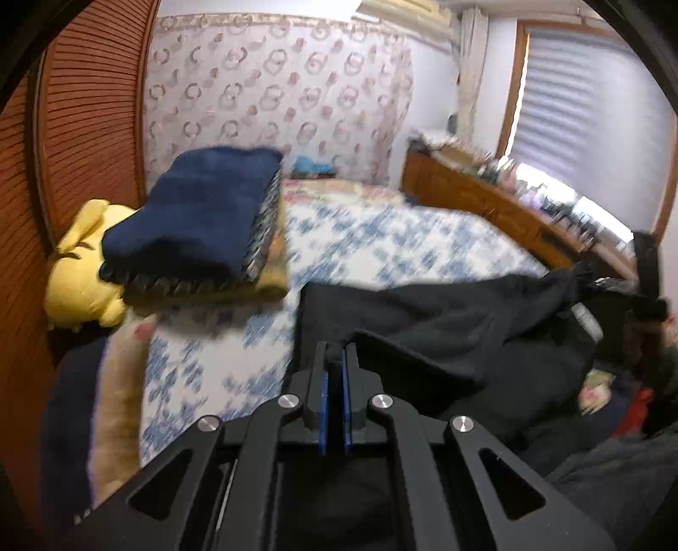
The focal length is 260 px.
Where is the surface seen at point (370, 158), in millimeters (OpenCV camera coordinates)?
(297, -1113, 2141)

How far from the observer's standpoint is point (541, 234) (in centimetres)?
110.2

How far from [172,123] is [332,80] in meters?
1.329

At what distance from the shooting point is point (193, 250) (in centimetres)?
19.3

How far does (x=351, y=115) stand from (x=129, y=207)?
1.818 meters

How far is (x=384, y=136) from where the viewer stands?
2.037m

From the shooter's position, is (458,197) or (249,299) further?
(458,197)

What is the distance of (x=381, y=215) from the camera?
50.3cm

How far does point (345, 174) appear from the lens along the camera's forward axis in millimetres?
2178

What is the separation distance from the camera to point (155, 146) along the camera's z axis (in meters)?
1.501

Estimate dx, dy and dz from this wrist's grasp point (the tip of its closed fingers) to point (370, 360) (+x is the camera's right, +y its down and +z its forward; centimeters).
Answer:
(1.9, 0.8, 0.7)

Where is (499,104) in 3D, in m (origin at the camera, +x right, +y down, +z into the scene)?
(1.355, -1.488, 1.476)

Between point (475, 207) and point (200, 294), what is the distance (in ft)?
5.897

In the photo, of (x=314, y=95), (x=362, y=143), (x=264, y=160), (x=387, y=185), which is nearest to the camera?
(x=264, y=160)

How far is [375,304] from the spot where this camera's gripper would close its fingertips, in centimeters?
7.1

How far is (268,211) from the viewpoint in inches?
11.88

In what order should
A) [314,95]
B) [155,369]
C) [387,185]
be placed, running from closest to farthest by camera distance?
[155,369] < [314,95] < [387,185]

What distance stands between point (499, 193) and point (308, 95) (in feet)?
5.285

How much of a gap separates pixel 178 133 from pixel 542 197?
8.942 ft

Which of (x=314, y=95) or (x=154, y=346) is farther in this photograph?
(x=314, y=95)

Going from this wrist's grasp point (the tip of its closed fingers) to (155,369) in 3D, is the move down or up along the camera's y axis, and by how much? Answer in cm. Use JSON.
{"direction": "down", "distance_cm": 3.9}

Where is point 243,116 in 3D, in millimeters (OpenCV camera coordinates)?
(-734, -1292, 1633)

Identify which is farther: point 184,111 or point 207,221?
point 184,111

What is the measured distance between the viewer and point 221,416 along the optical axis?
0.522ft

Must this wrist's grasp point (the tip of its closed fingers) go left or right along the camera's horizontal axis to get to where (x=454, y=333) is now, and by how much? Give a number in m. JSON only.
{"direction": "right", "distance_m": 0.081}

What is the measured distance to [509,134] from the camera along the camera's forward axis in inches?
59.81

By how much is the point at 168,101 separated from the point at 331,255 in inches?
82.79
